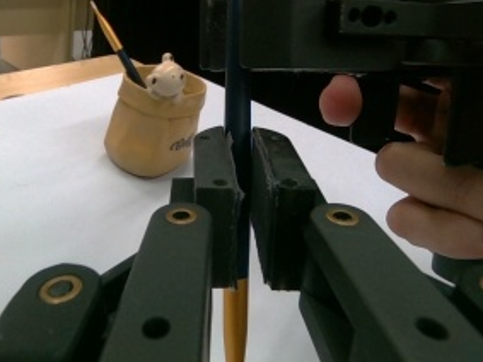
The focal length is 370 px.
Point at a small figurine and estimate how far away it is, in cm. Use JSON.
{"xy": [168, 79], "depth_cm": 27.6}
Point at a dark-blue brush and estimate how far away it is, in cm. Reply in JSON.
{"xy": [236, 55], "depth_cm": 10.2}
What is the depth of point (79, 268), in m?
0.064
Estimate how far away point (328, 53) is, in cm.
10.1
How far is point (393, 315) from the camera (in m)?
0.051
